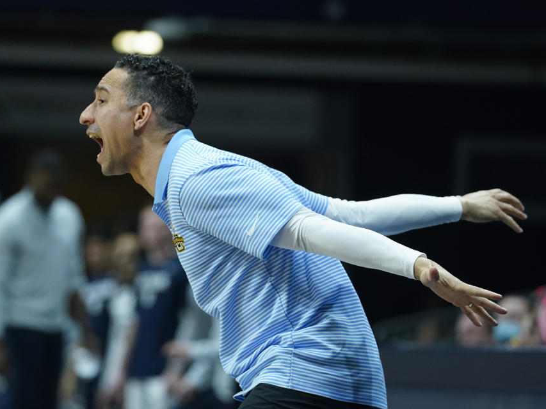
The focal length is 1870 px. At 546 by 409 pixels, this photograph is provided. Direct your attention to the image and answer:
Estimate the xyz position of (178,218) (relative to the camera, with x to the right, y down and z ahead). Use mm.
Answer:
(-243, 37, 4793)

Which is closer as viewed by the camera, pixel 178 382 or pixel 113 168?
pixel 113 168

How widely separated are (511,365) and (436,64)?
12.3 metres

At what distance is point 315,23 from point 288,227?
13.2m

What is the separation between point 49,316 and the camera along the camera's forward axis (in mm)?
12978

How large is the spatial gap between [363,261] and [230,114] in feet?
54.3

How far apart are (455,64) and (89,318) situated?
5.84 meters

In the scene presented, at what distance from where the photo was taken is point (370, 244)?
429cm

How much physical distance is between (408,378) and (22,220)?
5486mm

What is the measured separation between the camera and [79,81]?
66.5 feet

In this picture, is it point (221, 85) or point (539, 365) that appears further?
point (221, 85)

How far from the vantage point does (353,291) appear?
4.94 metres

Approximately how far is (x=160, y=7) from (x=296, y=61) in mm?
2890

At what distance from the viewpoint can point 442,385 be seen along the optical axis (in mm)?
7843

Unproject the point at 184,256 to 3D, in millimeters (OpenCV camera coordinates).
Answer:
(-235, 138, 4922)

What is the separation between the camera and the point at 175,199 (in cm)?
472

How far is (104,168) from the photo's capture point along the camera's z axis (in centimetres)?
534

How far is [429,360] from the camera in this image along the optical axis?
801cm

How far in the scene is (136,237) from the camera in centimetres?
1592

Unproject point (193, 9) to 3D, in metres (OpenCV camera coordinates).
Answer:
(-0.73, -1.79, 17.11)

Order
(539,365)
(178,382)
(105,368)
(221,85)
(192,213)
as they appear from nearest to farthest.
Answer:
(192,213) → (539,365) → (178,382) → (105,368) → (221,85)

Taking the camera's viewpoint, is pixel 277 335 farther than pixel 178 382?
No

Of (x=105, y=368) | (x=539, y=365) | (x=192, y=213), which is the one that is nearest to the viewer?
(x=192, y=213)
